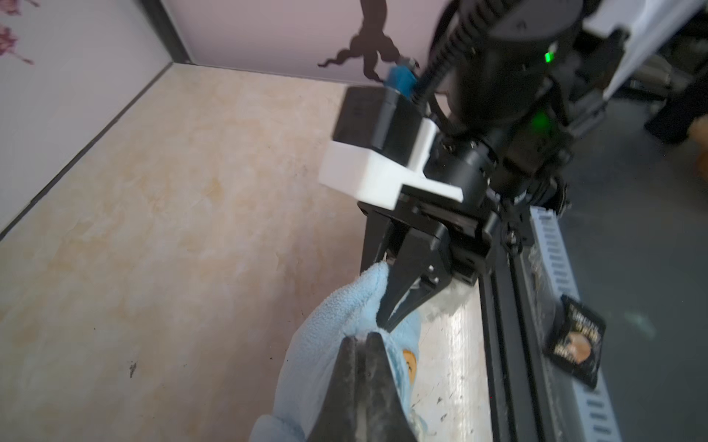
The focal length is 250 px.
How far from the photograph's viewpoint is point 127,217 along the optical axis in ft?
1.280

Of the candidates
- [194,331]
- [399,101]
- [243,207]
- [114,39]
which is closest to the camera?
[399,101]

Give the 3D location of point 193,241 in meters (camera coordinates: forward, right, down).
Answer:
(0.372, -0.247, 0.044)

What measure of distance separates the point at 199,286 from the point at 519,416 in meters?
0.415

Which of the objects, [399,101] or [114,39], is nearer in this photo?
[399,101]

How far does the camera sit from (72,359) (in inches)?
11.49

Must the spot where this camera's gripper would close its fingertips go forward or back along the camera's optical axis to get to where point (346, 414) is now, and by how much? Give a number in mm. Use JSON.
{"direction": "back", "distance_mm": 34}

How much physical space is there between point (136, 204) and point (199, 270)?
173 millimetres

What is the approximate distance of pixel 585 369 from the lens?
27.8 centimetres

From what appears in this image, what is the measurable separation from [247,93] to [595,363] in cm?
71.8

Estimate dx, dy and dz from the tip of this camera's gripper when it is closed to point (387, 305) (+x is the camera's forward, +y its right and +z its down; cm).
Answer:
(6.5, 2.0, 0.6)

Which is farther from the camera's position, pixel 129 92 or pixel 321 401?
pixel 129 92

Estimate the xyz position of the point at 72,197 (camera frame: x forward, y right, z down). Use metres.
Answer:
(0.409, -0.474, -0.019)

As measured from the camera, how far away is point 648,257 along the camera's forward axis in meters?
0.365

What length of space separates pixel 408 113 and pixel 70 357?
45.5 centimetres

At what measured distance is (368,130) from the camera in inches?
4.01

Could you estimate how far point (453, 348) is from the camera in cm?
30.5

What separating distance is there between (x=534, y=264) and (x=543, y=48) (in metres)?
0.315

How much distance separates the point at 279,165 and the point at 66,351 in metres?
0.349

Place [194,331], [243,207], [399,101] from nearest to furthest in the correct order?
[399,101]
[194,331]
[243,207]

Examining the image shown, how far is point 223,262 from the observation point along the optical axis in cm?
35.6

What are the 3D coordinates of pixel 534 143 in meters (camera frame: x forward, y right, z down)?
(0.215, 0.153, -0.054)

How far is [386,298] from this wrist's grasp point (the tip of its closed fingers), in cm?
6.8

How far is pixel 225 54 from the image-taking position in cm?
65.2

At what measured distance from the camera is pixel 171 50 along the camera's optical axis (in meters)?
0.638

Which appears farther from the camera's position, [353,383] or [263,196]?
[263,196]

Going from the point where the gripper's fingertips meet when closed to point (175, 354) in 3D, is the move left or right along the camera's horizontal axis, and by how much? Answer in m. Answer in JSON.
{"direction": "left", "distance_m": 0.218}
